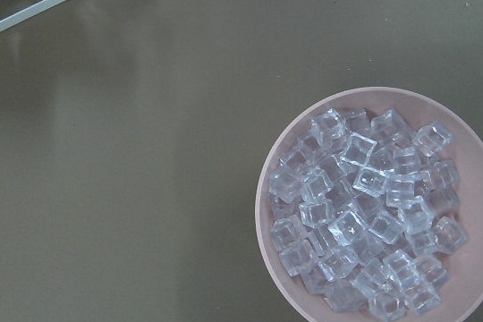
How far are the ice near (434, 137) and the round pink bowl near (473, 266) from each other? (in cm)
11.1 centimetres

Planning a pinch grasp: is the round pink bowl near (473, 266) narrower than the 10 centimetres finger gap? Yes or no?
No

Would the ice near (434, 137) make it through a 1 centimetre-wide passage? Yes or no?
No

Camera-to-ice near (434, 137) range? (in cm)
35.6 centimetres

